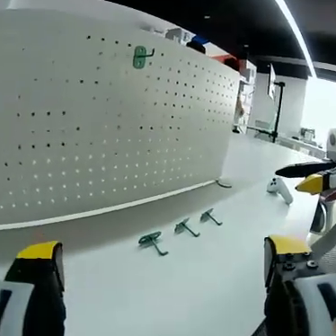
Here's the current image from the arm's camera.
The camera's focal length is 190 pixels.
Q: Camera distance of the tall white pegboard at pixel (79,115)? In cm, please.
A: 27.9 cm
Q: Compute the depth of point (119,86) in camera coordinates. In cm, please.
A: 30.4 cm
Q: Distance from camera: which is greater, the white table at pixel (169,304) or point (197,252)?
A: Point (197,252)
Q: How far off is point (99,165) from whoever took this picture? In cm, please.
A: 33.9 cm
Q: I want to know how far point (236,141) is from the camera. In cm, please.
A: 149.8 cm
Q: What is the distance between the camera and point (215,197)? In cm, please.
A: 52.7 cm
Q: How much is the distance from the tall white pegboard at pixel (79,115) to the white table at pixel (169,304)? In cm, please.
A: 31.5 cm
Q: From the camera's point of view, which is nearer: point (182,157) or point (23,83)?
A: Point (23,83)
